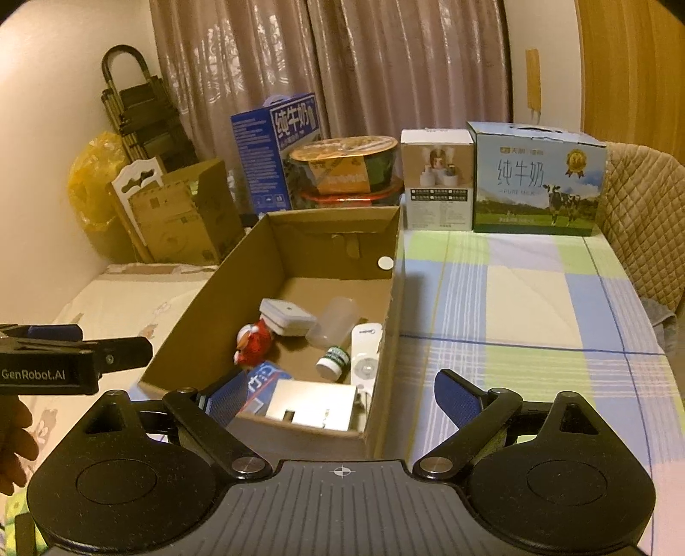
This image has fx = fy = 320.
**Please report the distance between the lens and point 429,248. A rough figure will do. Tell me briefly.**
566 mm from the camera.

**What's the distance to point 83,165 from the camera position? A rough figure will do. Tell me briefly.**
Approximately 1045 mm.

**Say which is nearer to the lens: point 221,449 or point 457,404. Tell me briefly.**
I'd say point 221,449.

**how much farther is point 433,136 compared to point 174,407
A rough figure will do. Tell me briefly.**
Roughly 443 mm.

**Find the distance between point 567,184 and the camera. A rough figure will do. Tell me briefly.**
It's about 466 mm away.

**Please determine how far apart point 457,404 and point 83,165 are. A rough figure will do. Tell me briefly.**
I'd say 1701 mm.

